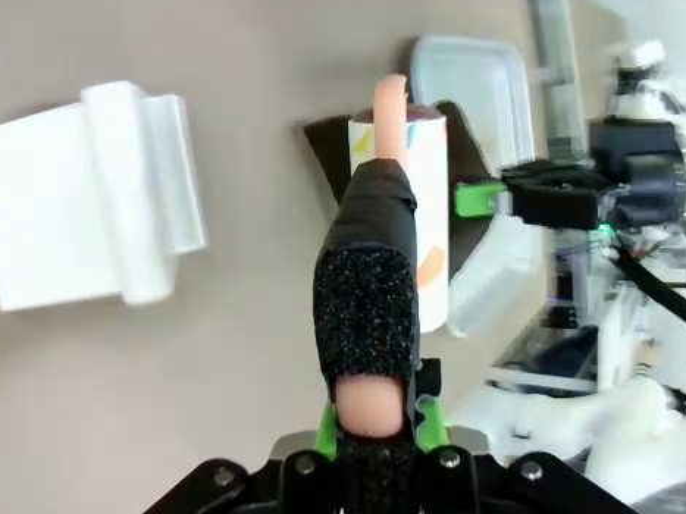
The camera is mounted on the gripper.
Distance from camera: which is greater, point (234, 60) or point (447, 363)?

point (447, 363)

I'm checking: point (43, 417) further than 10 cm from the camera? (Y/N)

Y

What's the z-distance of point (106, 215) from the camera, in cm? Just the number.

24.2

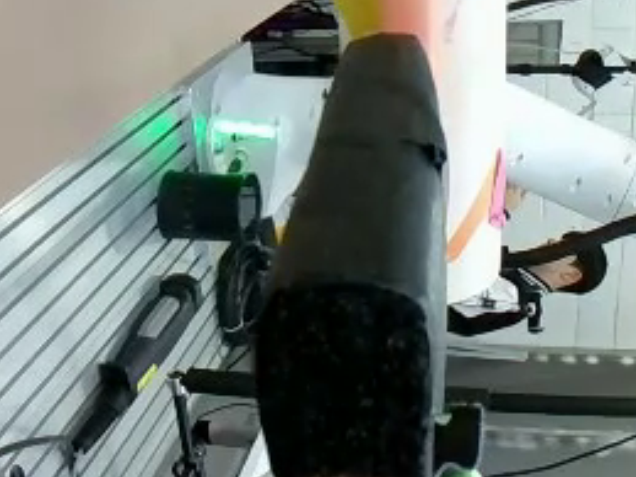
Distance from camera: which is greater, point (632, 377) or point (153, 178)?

point (632, 377)

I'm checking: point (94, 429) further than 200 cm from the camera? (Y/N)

N

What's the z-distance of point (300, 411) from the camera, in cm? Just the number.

9.4

